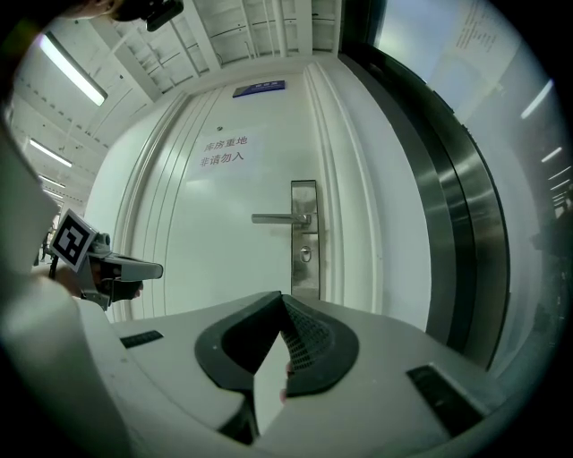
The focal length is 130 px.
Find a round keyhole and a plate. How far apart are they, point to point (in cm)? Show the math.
Round keyhole: pixel (305, 255), depth ≈ 32.4 cm
Plate: pixel (303, 236), depth ≈ 33.5 cm
Offset across the image ≈ 4.6 cm
Depth offset = 33.5 - 32.4 = 1.1 cm
Straight-line distance = sqrt(offset across the image^2 + depth offset^2) = sqrt(4.6^2 + 1.1^2) = 4.7 cm
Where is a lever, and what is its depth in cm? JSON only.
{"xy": [279, 218], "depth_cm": 28.8}
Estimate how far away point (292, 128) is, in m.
0.436
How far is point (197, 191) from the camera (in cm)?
41.1
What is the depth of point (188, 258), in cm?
36.0
